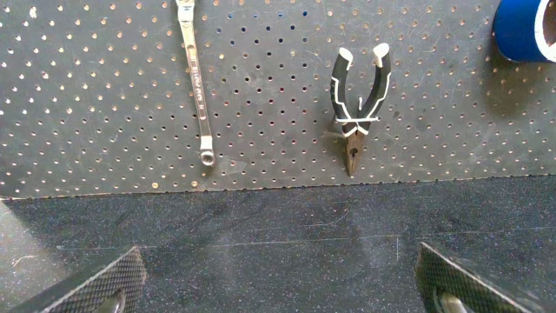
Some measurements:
In gripper-forward terms, how far away is the pegboard seen at [99, 125] from the tips?
[1] 18 in
[2] 5 in
[3] 2 in
[4] 9 in
Answer: 4
need the TCP aimed at the tape roll seen at [526, 16], camera frame up or down?
[1] down
[2] up
Answer: 2
The pegboard seen at [99, 125], relative to the gripper: left side or right side?
[1] right
[2] left
Answer: 2
How much does the wrist need to advance for the fingertips to be even with the tape roll seen at [526, 16]?
[1] 6 in
[2] 9 in
Answer: 2
how far forward along the tool axis is the pliers seen at [356, 122] relative to the finger tips
[1] 2 in
[2] 4 in
[3] 1 in
[4] 9 in
Answer: 4
To center the gripper on the tape roll seen at [526, 16], go left or right?
[1] left
[2] right
Answer: 2
Camera view: the pliers seen at [356, 122] left or right of the gripper?
[1] left
[2] right
Answer: 2
